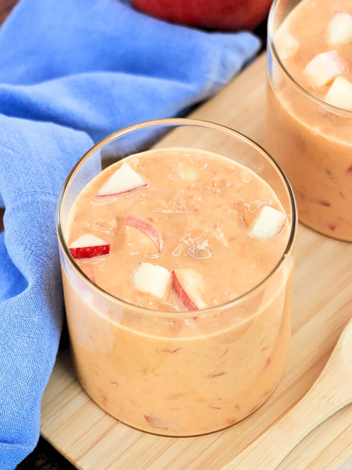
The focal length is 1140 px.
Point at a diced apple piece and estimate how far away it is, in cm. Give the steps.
Pixel: (122, 181)
Edges: (96, 193), (139, 174)
Apparent size = √((139 - 96)² + (193 - 174)²) = 47 px
Actual size ≈ 1.7 cm
Distance from the camera = focal length × actual size / apparent size = 1140 × 1.7 / 47 = 41.2 cm
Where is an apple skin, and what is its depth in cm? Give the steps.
Pixel: (89, 251)
Edges: (70, 253), (109, 249)
Apparent size = √((109 - 70)² + (253 - 249)²) = 39 px
Actual size ≈ 1.4 cm
Distance from the camera = focal length × actual size / apparent size = 1140 × 1.4 / 39 = 40.9 cm
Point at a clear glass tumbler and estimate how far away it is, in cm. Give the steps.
Pixel: (178, 344)
Edges: (171, 119), (183, 434)
Apparent size = √((183 - 171)² + (434 - 119)²) = 315 px
Actual size ≈ 11.1 cm
Distance from the camera = focal length × actual size / apparent size = 1140 × 11.1 / 315 = 40.2 cm
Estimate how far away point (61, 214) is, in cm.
40.0
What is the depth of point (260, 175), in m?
0.429
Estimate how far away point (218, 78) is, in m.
0.525
